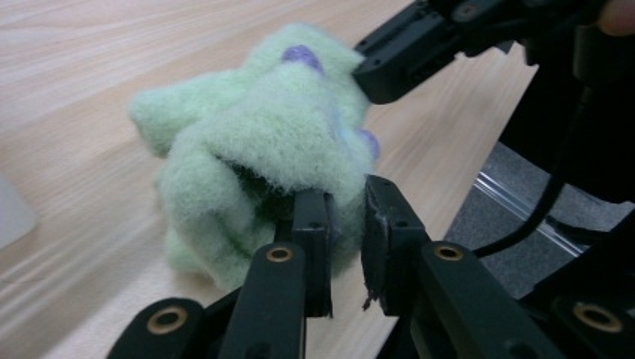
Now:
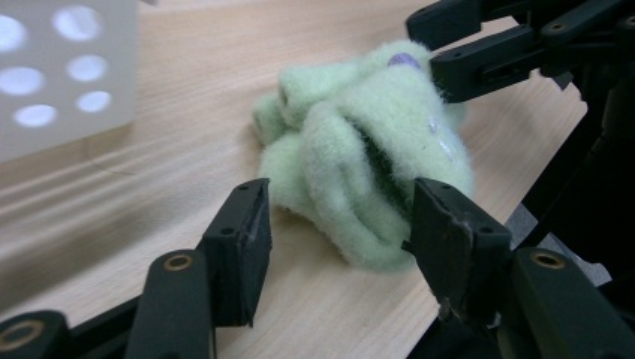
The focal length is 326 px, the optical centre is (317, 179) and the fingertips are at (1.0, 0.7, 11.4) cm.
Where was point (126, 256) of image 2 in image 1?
out of view
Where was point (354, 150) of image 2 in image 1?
[224, 193]
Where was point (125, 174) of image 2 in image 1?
[35, 280]
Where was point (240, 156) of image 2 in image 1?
[156, 227]
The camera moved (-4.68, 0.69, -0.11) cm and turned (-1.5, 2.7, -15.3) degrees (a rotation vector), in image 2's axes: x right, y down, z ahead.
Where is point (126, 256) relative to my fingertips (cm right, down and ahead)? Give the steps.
In image 1: out of view, so can't triangulate
Depth ≈ 10.5 cm
Right of the camera = (x - centre x) · depth / focal length = (126 - 317) · 10.5 / 326 = -6.2 cm
Down from the camera = (y - centre y) · depth / focal length = (256 - 179) · 10.5 / 326 = 2.5 cm
From the fingertips = (right, down, depth) - fingertips = (-6.2, 2.5, 10.5) - (1.0, 0.7, 11.4) = (-7.2, 1.8, -0.9) cm
Is that point where the fingertips would close? no
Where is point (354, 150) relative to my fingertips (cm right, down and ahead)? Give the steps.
In image 1: (224, 193)
Lens distortion: small
Without the rotation = (224, 193) rotated by (1.5, -2.7, 15.3) degrees = (208, 157)
Shift in x = 208 - 354 = -146 px
Pixels from centre = 208 - 317 = -109 px
Depth = (focal length · move right - pixels from centre · move ahead) / shift = (326 · (-4.68) - (-109) · (-0.11)) / (-146) = (-1525.68 - 11.99) / (-146) = -1537.67 / (-146) = 10.5 cm
Right of the camera = (x - centre x) · depth / focal length = (354 - 317) · 10.5 / 326 = 1.2 cm
Down from the camera = (y - centre y) · depth / focal length = (150 - 179) · 10.5 / 326 = -0.9 cm
From the fingertips = (right, down, depth) - fingertips = (1.2, -0.9, 10.5) - (1.0, 0.7, 11.4) = (0.2, -1.6, -0.9) cm
Is that point where the fingertips would close? no
